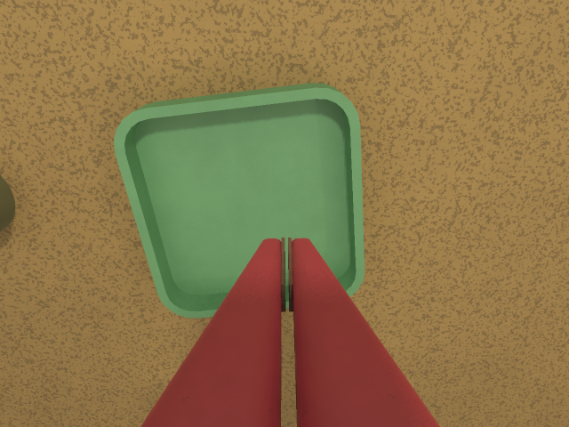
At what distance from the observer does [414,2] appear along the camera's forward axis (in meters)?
0.209

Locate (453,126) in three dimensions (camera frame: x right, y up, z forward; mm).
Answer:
(102, 52, 238)

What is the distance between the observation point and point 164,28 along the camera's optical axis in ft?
0.692

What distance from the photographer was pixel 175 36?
0.212m

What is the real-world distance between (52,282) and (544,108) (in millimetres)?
338

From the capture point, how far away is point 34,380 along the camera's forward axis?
1.029 ft

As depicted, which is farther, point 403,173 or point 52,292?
point 52,292

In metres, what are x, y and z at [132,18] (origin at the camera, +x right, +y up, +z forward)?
(-0.081, 0.103, 0.208)

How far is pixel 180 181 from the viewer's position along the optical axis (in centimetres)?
24.4

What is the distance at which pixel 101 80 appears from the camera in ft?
0.724

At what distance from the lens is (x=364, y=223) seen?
0.264 m

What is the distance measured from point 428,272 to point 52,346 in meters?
0.286

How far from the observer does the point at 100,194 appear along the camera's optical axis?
0.818 feet

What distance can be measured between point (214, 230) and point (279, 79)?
0.104 meters

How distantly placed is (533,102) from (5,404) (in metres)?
0.447

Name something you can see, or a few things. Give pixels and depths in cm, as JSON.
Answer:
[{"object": "tray", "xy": [242, 186], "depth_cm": 24.7}]

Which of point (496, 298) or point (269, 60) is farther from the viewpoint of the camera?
point (496, 298)

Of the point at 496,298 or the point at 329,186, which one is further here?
the point at 496,298
